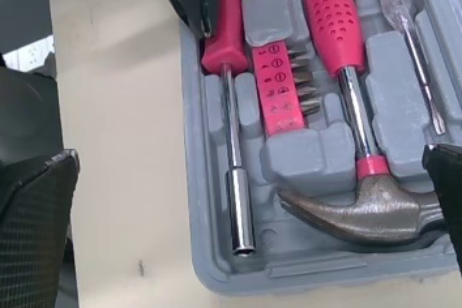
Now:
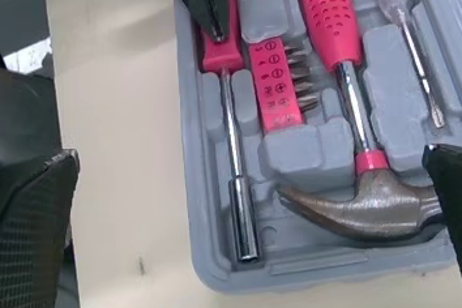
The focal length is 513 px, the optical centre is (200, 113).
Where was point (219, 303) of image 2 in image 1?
[219, 305]
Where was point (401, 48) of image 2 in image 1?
[403, 55]
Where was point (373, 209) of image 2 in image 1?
[373, 214]
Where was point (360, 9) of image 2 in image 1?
[364, 15]
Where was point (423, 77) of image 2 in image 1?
[425, 84]
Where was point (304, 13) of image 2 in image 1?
[308, 18]
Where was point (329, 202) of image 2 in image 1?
[329, 207]
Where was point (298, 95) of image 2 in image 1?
[300, 100]
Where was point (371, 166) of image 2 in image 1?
[372, 171]
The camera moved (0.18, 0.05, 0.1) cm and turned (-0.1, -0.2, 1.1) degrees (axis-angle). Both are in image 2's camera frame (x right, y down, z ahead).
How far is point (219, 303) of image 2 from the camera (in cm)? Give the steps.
Same point in image 1: (219, 305)
Lens distortion: small
Corrected for the turn = (219, 305) rotated by (0.1, 0.2, -1.1) degrees = (224, 304)
Shift in x = 224 - 219 = 5 px, too small to triangulate
Depth: about 21.0 cm
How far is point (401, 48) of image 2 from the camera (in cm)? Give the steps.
Same point in image 1: (403, 55)
Lens distortion: small
Corrected for the turn = (403, 55) rotated by (0.1, 0.2, -1.1) degrees = (404, 50)
Shift in x = 404 - 401 = 3 px, too small to triangulate
Depth: about 21.2 cm
